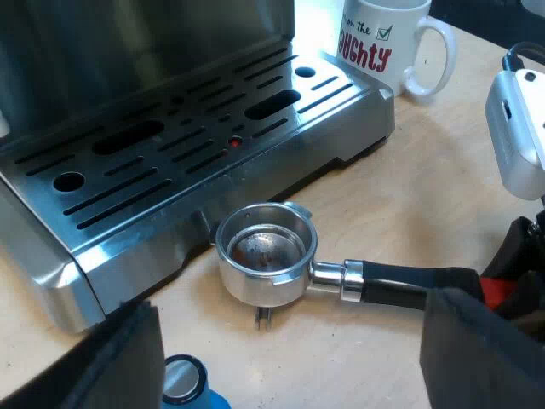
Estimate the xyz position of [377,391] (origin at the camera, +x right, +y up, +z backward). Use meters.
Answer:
(0.058, -0.104, -0.309)

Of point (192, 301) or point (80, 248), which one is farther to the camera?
point (192, 301)

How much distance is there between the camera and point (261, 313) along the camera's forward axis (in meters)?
0.341

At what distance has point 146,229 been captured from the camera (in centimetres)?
31.4

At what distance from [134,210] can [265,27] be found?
240 millimetres

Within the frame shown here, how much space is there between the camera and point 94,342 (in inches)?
3.72

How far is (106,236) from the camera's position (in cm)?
30.4

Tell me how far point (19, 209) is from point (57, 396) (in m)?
0.271

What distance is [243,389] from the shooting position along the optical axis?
11.94 inches

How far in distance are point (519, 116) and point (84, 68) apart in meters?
0.282

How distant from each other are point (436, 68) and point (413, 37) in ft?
0.357

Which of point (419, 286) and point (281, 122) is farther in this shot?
point (281, 122)

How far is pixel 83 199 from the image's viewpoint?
1.059ft

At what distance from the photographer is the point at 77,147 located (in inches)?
14.11

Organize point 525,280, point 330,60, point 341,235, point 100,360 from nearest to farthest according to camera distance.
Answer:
point 100,360
point 525,280
point 341,235
point 330,60

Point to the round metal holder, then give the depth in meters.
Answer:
(264,256), 0.313 meters

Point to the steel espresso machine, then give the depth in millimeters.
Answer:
[170, 153], 362 millimeters

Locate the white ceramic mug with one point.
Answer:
[400, 43]

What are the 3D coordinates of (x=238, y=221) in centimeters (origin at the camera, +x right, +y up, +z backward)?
(-2.5, -0.2, -32.0)

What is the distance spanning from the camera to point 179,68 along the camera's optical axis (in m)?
0.426
